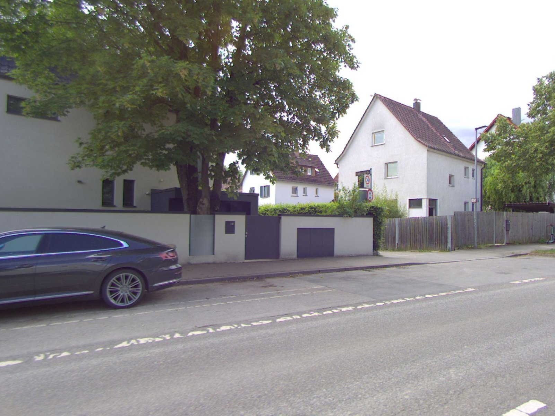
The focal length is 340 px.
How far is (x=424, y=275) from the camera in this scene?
8855mm

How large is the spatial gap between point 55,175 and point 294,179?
27.4 m

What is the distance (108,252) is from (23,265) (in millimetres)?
1157

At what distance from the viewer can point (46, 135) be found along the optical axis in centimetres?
1354

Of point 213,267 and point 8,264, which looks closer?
point 8,264

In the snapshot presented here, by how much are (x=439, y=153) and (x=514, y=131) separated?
6.62 meters

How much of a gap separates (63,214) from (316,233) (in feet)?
26.6

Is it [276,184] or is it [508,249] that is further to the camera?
[276,184]

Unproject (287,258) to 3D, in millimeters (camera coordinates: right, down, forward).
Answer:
(350, 1714, 12020)

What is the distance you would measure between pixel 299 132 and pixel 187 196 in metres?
4.35

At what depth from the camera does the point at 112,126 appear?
7923mm

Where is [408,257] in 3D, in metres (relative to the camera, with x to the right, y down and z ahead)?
(4.96, 1.81, 12.56)

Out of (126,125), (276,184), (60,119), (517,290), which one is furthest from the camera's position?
(276,184)

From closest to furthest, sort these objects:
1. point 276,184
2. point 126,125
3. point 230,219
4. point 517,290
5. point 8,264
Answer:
point 8,264 < point 517,290 < point 126,125 < point 230,219 < point 276,184

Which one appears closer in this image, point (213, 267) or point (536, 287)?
point (536, 287)

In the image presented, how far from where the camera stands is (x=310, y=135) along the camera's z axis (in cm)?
1237

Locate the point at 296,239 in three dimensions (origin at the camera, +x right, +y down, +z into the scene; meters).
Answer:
(0.73, 1.13, 12.83)

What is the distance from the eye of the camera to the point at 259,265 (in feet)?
34.0

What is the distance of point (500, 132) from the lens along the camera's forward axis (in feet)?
58.7

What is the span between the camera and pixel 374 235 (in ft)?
48.2

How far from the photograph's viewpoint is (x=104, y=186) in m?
14.9

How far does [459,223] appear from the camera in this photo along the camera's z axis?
17453mm

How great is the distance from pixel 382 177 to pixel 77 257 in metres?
22.9
